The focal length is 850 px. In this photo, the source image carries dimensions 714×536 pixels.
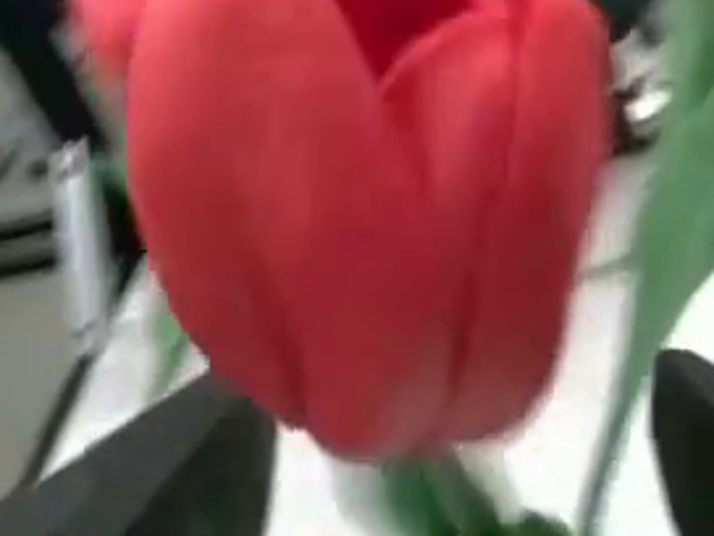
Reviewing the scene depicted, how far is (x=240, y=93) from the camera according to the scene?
0.081m

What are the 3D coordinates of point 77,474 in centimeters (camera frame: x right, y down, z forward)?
(-2.3, 1.7, 7.2)

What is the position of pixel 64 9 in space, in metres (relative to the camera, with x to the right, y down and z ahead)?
(-0.197, -0.175, 0.575)

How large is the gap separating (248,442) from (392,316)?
0.020 metres

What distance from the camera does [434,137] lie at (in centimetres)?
8.7

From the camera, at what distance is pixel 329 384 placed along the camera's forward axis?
0.304ft

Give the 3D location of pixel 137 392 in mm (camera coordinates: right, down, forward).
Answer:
(-144, 82, 569)

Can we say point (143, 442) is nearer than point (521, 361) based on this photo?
Yes

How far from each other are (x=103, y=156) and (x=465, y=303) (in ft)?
1.960

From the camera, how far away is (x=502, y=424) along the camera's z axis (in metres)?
0.103

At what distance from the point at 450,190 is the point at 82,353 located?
0.573 metres

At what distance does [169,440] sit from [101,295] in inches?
22.93

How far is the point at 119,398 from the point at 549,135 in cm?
52.2

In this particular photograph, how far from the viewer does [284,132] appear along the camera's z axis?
8.3cm

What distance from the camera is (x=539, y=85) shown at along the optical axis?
0.288 ft

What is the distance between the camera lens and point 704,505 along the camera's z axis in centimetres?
9.0

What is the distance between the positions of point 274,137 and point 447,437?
4.2cm

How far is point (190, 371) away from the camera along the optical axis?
0.567 meters

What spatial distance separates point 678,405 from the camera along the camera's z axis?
9.6 cm
